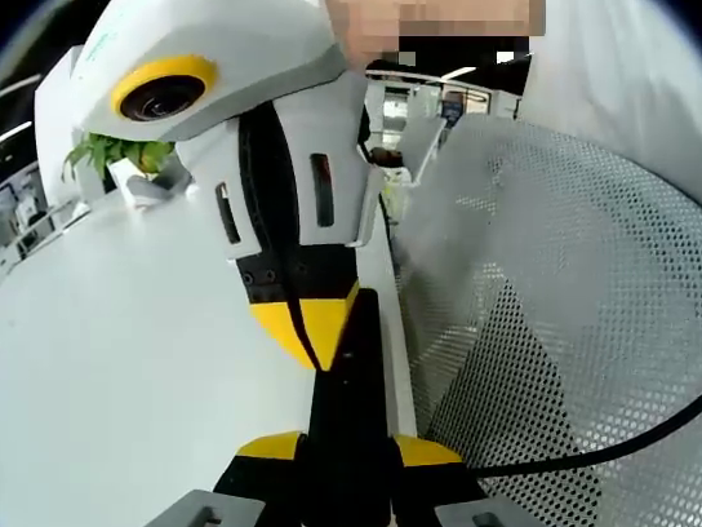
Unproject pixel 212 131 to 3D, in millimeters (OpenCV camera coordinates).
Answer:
(-54, -54, 89)

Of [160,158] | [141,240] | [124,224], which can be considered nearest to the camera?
[141,240]

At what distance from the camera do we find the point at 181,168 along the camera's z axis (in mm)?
517

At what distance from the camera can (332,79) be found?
0.073 meters

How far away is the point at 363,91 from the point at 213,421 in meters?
0.170

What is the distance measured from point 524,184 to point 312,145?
0.154 metres

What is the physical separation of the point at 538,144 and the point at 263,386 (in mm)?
250

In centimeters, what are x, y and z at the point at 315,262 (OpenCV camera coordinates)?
(-1.4, 0.0, 10.6)

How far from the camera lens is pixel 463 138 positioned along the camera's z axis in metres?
0.220

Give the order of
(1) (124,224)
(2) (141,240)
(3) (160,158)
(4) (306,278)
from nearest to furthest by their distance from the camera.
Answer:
(4) (306,278)
(2) (141,240)
(1) (124,224)
(3) (160,158)

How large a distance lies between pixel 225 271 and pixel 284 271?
0.163 meters

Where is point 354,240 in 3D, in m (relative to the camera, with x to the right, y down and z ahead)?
(0.001, -0.008, 0.100)

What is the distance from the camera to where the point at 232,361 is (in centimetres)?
15.8

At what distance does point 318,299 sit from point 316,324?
0.045ft

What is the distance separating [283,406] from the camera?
13.3 centimetres

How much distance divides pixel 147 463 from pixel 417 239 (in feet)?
0.912

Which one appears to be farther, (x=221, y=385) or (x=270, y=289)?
(x=221, y=385)

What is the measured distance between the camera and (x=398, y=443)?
0.087 meters

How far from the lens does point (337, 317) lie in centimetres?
11.4

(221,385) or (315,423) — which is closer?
(315,423)

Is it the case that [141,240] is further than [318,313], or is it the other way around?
[141,240]

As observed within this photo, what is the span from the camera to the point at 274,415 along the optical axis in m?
0.128

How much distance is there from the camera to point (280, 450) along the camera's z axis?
0.076 meters
